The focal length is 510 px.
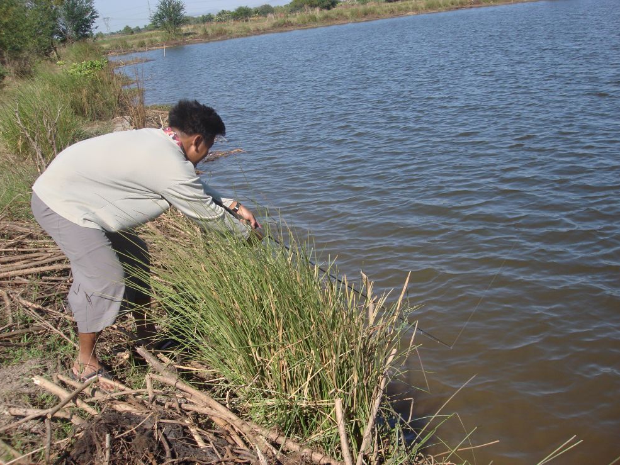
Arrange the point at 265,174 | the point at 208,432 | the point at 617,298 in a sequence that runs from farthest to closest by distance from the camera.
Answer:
the point at 265,174, the point at 617,298, the point at 208,432

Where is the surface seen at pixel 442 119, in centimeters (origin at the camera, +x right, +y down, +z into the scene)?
(285, -245, 1101)

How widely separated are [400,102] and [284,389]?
37.1 ft

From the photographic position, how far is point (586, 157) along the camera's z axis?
25.6ft

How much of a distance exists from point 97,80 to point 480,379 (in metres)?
11.8

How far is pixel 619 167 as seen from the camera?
7.32 metres

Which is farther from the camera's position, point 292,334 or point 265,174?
point 265,174

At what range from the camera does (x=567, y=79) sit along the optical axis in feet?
40.4

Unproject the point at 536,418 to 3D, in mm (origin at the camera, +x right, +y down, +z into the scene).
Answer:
(1615, 1324, 3636)

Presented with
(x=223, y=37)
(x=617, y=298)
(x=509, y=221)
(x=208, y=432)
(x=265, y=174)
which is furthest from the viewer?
(x=223, y=37)

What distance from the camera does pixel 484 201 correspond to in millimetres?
6927

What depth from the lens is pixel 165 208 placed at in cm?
301

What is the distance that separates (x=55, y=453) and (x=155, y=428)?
46 cm

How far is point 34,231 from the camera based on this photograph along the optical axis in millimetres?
4498

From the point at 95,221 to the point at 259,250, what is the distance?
0.96 m

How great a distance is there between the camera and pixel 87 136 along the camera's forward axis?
8.36 metres

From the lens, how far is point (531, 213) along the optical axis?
6.43 meters

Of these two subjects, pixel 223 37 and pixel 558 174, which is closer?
pixel 558 174

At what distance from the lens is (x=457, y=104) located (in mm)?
11893

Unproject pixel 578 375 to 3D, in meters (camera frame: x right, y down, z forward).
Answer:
(2.08, 1.12, 3.96)

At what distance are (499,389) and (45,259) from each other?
3.75 m

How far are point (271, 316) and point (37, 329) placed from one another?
1864mm
